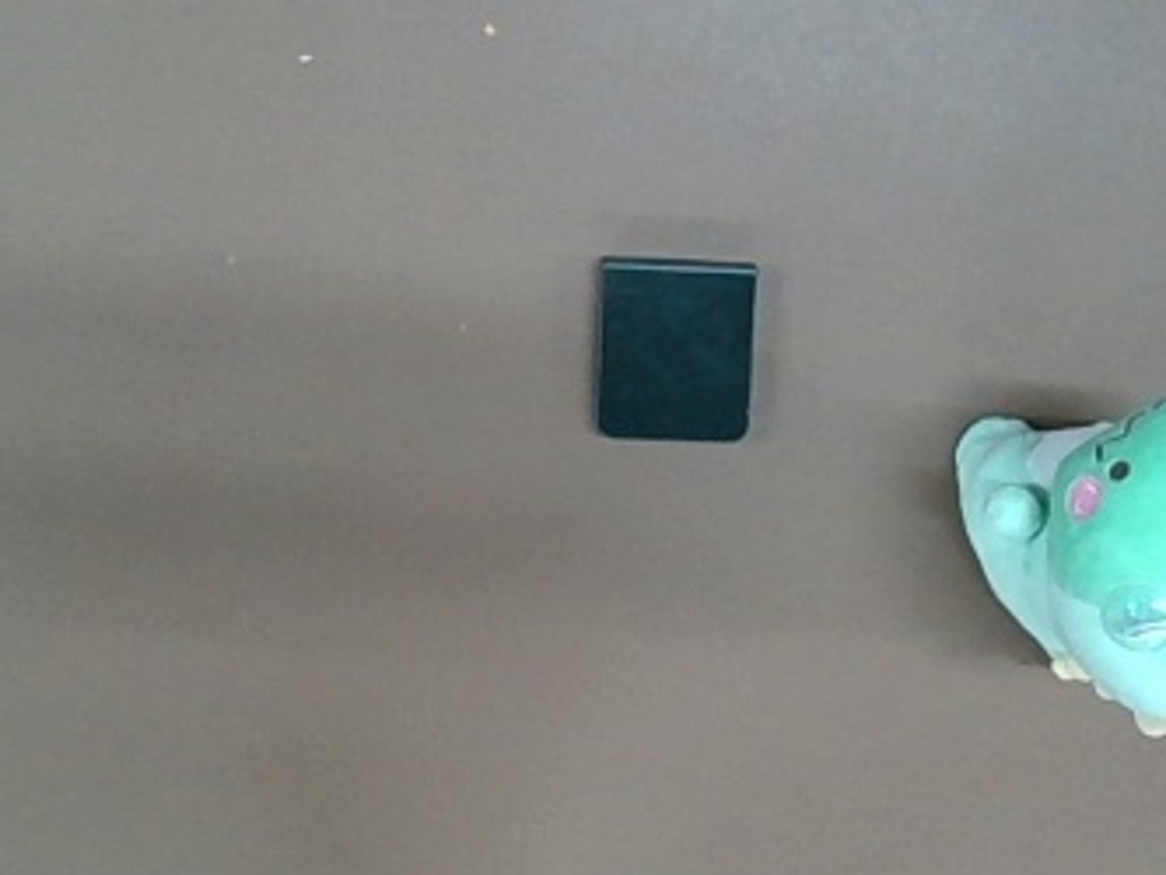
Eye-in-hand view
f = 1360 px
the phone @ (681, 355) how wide around 3 inches
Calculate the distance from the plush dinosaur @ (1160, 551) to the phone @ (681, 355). around 9 inches
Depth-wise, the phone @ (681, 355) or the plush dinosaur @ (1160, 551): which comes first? the plush dinosaur
